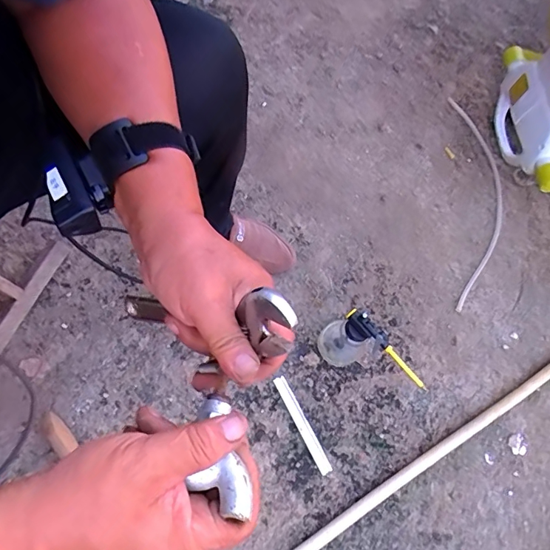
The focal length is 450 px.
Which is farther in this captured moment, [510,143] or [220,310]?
[510,143]

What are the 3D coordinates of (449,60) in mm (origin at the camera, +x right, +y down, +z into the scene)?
(541, -662, 1397)

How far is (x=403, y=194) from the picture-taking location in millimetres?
1060

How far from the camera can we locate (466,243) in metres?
0.994

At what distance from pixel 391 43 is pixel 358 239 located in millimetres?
757

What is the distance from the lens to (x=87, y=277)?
83.6cm

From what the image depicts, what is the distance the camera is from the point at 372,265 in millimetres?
949

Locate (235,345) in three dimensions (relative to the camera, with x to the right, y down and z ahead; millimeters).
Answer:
(-26, 47, 302)

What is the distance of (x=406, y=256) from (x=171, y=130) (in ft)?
2.335

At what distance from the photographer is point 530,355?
88.1 cm

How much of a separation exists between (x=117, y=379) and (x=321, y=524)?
41.2 cm

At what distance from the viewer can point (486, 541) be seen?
2.422ft

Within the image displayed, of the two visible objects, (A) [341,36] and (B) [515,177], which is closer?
(B) [515,177]

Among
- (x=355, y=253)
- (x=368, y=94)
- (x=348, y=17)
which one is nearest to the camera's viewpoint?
(x=355, y=253)

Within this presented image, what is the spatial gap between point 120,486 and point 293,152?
36.52 inches

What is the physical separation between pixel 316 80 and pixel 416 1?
0.686m

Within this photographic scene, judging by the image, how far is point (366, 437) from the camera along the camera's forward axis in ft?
2.606

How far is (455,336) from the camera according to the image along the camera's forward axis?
0.892 metres

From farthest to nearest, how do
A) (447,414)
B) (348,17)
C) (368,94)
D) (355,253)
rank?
1. (348,17)
2. (368,94)
3. (355,253)
4. (447,414)

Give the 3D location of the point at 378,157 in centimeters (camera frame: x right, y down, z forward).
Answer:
(25.3, -28.6, 110.3)

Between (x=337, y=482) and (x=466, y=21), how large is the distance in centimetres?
154.0

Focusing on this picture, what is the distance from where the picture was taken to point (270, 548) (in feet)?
2.306

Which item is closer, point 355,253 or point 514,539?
point 514,539
